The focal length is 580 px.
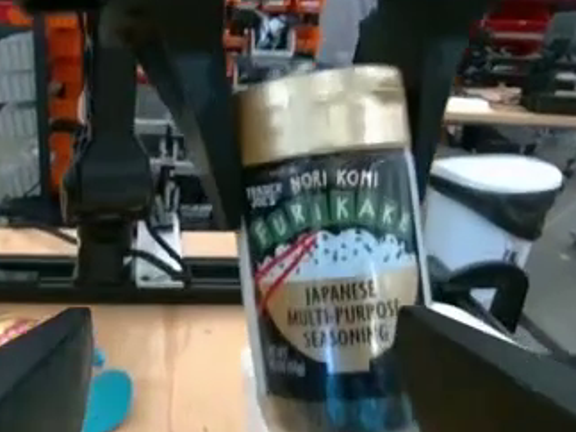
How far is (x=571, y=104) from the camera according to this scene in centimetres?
232.7

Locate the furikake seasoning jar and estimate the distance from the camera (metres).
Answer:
[330,254], 0.170 metres

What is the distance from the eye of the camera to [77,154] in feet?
1.68

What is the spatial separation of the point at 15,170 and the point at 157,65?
2.77m

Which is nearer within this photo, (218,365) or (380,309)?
(380,309)

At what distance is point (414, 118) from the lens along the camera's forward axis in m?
0.20

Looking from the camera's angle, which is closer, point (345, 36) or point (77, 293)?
point (77, 293)

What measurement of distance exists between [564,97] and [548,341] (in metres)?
0.90

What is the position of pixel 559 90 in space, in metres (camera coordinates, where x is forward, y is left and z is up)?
(2.437, -1.020, 0.481)

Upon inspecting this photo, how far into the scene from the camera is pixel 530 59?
98.59 inches

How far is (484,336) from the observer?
95 mm

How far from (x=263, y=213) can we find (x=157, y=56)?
0.187ft

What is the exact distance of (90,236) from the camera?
55.0cm

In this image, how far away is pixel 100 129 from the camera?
0.50 metres

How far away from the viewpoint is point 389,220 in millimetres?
175

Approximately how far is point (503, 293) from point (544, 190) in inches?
60.51

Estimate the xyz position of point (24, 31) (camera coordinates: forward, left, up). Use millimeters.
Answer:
(2637, 1275, 899)

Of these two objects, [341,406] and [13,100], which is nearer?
[341,406]
